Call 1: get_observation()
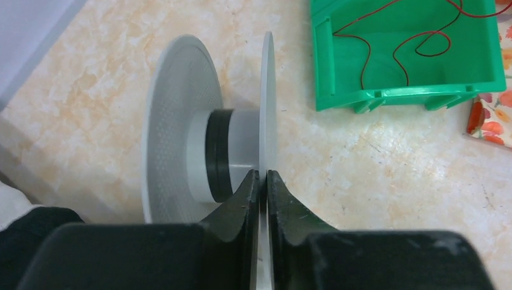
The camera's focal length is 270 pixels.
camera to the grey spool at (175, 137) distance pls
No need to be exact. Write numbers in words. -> Seventeen centimetres
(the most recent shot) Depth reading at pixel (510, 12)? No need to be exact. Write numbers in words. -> Thirty-three centimetres
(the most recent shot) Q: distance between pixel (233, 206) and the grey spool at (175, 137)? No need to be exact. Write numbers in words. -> Nine centimetres
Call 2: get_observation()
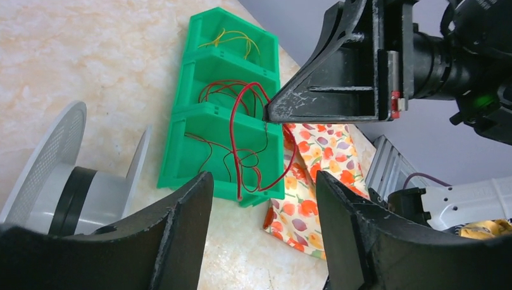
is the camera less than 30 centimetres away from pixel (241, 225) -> No
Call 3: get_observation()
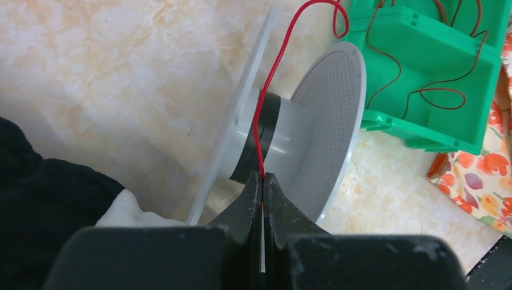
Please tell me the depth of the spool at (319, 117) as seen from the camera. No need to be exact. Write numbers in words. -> Nineteen centimetres
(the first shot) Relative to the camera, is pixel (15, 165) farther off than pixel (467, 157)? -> Yes
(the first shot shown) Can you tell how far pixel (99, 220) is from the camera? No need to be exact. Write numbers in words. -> Thirty-seven centimetres
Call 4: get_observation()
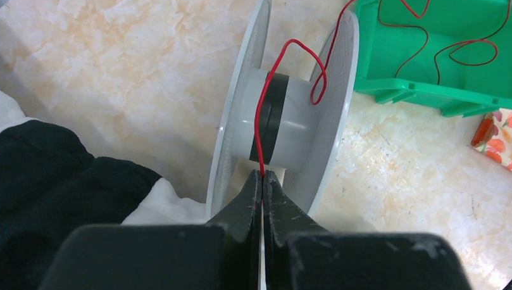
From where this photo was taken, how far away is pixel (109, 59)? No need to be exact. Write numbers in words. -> Thirty-five centimetres
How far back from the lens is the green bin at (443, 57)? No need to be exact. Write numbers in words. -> Thirty-five centimetres
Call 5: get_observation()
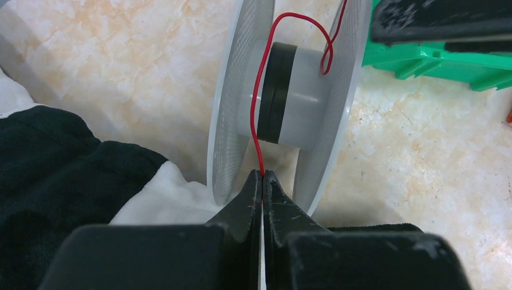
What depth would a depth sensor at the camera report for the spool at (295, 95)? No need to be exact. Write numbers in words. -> Nineteen centimetres
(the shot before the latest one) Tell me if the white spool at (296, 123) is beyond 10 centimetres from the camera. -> Yes
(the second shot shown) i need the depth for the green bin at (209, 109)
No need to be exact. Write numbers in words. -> Forty-two centimetres
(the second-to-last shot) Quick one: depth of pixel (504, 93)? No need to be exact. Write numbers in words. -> Twenty-nine centimetres
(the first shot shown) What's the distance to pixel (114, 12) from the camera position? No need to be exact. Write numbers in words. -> Forty centimetres
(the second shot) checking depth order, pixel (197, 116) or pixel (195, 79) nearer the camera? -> Pixel (197, 116)
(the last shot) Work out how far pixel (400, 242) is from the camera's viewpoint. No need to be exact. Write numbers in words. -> Three centimetres
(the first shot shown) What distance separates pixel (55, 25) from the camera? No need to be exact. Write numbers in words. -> Forty-two centimetres
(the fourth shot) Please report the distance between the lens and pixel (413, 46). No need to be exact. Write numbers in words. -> Thirty-five centimetres
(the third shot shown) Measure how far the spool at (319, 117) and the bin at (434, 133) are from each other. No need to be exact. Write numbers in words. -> Eighteen centimetres
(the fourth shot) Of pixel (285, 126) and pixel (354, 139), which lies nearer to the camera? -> Pixel (285, 126)
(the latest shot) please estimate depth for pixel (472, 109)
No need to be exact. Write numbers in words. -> Thirty-one centimetres
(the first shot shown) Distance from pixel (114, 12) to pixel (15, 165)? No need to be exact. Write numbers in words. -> Twenty-six centimetres
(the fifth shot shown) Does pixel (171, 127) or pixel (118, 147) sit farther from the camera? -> Pixel (171, 127)
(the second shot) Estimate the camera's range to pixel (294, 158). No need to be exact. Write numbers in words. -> Fifty-six centimetres
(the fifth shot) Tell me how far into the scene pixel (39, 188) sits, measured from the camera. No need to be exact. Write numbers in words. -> Twenty centimetres
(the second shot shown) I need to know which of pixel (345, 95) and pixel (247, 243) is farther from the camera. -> Pixel (247, 243)
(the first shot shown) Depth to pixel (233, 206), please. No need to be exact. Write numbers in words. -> Nine centimetres
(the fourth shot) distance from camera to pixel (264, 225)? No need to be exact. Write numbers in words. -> Eight centimetres
